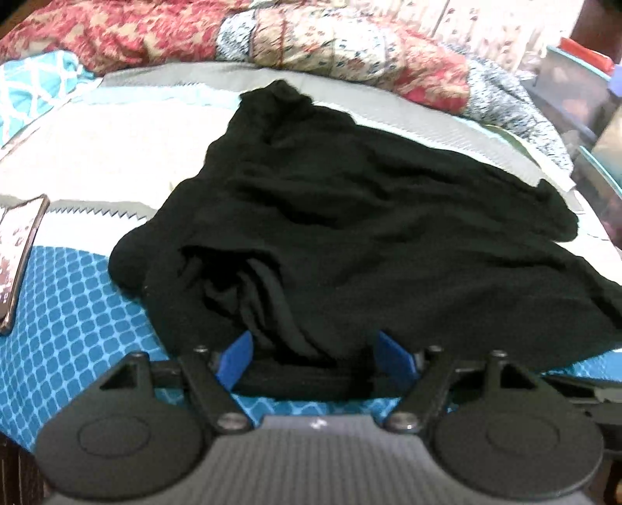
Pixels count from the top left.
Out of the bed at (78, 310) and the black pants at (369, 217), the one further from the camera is the black pants.
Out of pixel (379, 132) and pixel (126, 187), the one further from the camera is pixel (379, 132).
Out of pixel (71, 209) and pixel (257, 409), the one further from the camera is pixel (71, 209).
